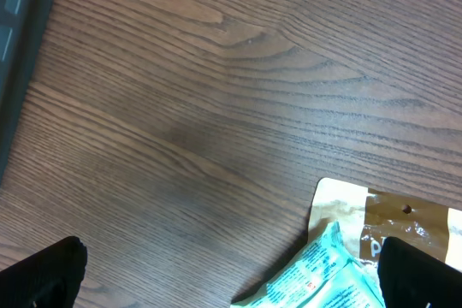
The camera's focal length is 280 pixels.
Would a small rightward step of the gripper, as seen by the wrist camera, shrink its side-to-side gap to the teal packet seen at 322,281?
A: yes
B: no
Answer: A
To guide a person at the camera from the beige packet seen at 452,233 to the teal packet seen at 322,281, do I say go right or left?
A: left
B: right
Answer: A
Would moving the gripper right in the camera's view bring it closer to the beige packet seen at 452,233?
A: yes
B: no
Answer: A
